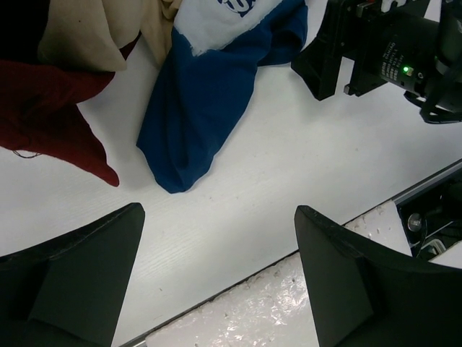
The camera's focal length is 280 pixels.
How far to the left or right of where the gripper is pointing is the tan garment located at 159,12? Reply in plain English.
Answer:
7.1 centimeters left or so.
If the hand keeps moving straight where it points, how far until the fingertips are level with the tan garment located at 159,12? Reply in plain English.
Answer:
Approximately 25.2 centimeters.
